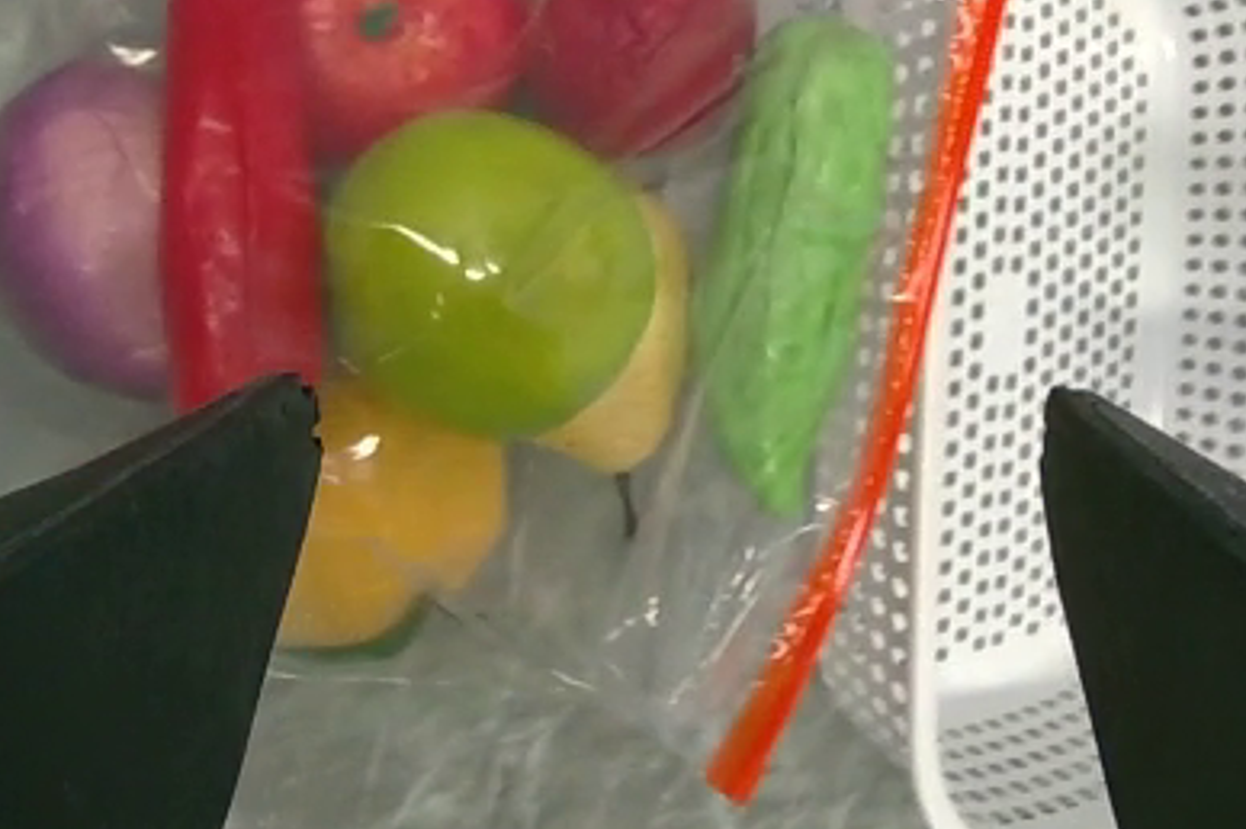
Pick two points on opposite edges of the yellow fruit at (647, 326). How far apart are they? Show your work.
Physical span ≈ 6.4 cm
Opposite edges: (590, 463), (683, 244)
Apparent span = √((683 - 590)² + (463 - 244)²) = 238 px
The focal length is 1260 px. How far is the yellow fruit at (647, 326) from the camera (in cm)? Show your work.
Depth = focal length · physical span / apparent span = 1260 · 6.4 / 238 = 33.9 cm
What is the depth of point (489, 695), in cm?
39.3
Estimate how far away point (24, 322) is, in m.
0.257
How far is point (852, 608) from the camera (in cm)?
42.5
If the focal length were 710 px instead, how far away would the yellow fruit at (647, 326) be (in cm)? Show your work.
Depth = focal length · physical span / apparent span = 710 · 6.4 / 238 = 19.1 cm
